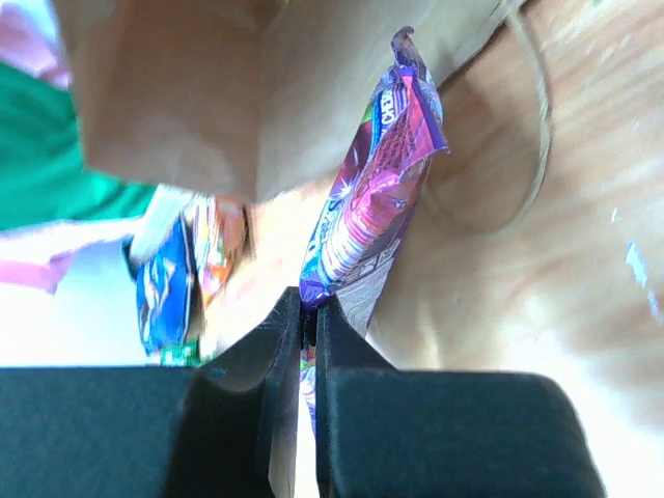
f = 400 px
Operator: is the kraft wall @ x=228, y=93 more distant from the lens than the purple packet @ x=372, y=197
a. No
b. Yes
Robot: b
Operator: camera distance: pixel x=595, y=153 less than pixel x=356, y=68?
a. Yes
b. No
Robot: a
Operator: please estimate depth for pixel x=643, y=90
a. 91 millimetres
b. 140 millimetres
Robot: b
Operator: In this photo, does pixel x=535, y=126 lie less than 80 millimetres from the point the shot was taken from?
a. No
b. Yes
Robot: a
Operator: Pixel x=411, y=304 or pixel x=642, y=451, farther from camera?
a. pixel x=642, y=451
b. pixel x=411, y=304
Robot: b
